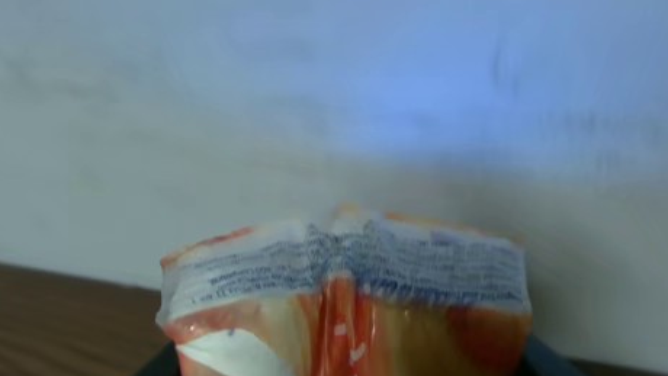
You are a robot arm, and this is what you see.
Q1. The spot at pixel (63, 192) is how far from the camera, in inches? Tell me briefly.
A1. Somewhere near 10.0 inches.

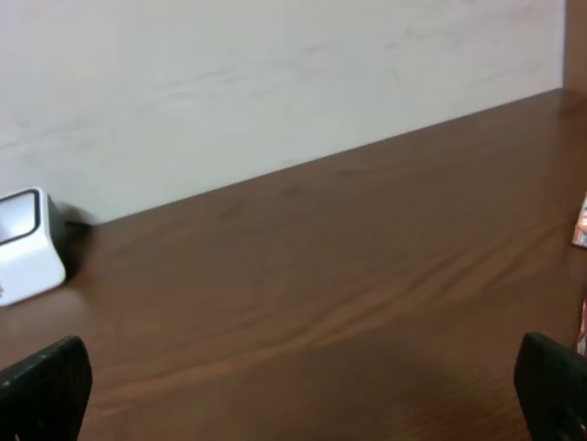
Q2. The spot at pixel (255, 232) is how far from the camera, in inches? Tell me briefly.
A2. Somewhere near 19.5 inches.

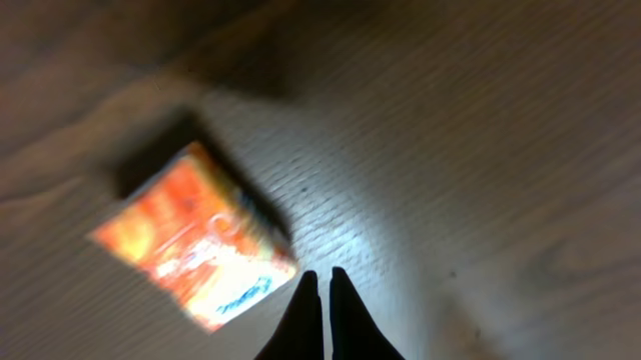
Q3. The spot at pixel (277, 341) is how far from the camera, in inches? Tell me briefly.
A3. Somewhere near 2.5 inches.

